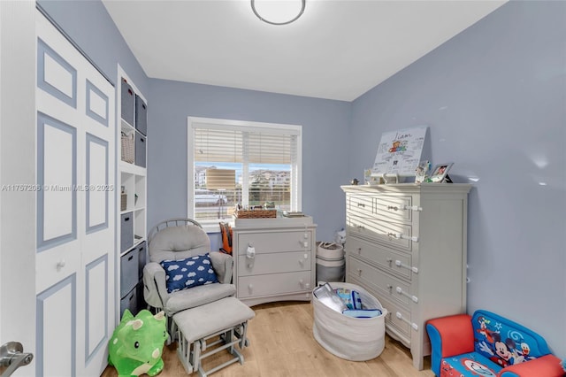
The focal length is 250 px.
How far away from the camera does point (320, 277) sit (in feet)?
9.77

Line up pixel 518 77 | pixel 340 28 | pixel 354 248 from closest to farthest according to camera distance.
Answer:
pixel 518 77 < pixel 340 28 < pixel 354 248

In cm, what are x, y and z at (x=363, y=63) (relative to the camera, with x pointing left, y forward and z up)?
(-82, 255, 126)

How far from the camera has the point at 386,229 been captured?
218 centimetres

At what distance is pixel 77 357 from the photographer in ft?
4.66

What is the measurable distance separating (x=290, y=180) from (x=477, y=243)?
2.20 meters

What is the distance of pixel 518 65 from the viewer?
5.45ft

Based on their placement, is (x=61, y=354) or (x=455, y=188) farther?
(x=455, y=188)

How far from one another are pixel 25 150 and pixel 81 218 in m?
1.01

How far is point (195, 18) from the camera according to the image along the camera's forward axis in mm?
1886

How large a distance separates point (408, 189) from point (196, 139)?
2.45 m

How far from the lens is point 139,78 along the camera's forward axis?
256cm

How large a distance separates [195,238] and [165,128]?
1371 mm

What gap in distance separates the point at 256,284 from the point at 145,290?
1050 mm

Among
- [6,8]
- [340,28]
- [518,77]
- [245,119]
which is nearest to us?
[6,8]

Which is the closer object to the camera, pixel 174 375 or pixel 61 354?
pixel 61 354

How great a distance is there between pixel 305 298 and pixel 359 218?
1123 mm

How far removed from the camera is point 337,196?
3.60 meters

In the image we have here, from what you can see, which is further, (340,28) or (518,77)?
(340,28)

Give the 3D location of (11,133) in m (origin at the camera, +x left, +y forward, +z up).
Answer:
(0.64, 0.59, 0.13)

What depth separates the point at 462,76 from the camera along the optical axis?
2033 mm

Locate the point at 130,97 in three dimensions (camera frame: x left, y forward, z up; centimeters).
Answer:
(137, 226, 81)

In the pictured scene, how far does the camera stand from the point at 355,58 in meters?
2.46
